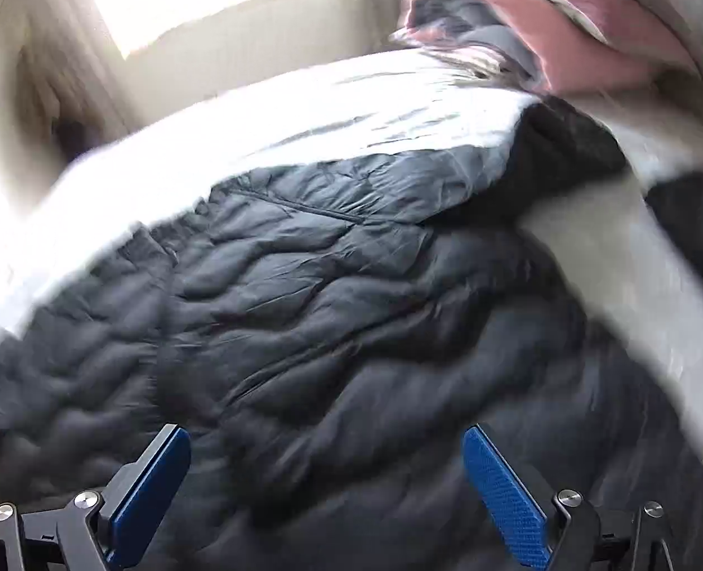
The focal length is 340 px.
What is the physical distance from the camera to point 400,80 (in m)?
0.710

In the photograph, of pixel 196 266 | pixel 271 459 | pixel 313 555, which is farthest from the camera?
pixel 196 266

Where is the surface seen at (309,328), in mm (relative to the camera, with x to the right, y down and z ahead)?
(-26, 27, 211)

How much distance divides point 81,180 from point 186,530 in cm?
112.7

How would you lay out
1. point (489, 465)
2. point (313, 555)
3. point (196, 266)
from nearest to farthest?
1. point (489, 465)
2. point (313, 555)
3. point (196, 266)

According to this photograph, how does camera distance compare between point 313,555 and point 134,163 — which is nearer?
point 313,555

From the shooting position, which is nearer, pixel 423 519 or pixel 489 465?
pixel 489 465

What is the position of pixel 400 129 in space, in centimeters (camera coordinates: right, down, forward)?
(7.6, -23.5, 47.9)

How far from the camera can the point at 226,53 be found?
6.039ft

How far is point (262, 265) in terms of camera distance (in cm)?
26.1

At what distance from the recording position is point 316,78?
0.866 metres

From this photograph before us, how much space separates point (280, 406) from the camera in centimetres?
17.8

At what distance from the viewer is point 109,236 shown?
1.456 ft

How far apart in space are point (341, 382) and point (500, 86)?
71.6 centimetres

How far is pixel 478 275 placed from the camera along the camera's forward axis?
0.701 feet

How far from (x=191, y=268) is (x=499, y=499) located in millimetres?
282

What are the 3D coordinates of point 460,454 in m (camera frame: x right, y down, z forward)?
(0.054, 0.080, 0.147)

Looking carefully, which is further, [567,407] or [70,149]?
[70,149]

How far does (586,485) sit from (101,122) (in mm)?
2607

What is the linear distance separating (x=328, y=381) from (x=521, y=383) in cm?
10.7

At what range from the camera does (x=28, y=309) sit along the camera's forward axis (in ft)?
1.229

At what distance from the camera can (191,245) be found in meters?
0.312

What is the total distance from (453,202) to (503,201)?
0.144 ft
